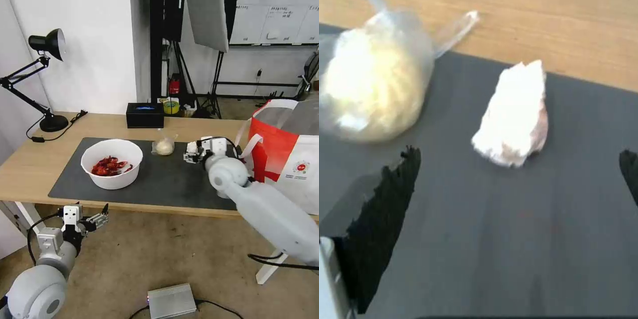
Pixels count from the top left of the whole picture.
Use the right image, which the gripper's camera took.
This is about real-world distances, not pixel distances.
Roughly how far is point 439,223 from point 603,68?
0.804 feet

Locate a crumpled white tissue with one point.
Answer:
[513, 115]

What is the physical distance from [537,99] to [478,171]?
0.070 metres

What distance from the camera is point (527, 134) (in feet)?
0.683

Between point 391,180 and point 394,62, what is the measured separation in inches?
5.27

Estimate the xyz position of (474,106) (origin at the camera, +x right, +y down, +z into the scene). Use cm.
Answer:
(-0.3, -4.1, 25.2)

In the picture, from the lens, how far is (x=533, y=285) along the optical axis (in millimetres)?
171

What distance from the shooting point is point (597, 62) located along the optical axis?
11.73 inches

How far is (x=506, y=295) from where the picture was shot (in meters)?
0.168

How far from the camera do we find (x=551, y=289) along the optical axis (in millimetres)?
169

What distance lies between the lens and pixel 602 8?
36.3cm

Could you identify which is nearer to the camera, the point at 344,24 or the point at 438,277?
the point at 438,277

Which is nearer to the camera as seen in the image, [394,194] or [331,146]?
[394,194]

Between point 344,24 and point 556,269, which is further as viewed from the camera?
point 344,24

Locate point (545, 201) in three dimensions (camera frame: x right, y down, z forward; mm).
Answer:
(57, 27, 201)

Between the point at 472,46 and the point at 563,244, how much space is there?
21.1cm

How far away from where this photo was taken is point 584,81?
0.903 ft

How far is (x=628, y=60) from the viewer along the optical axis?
30.3 centimetres
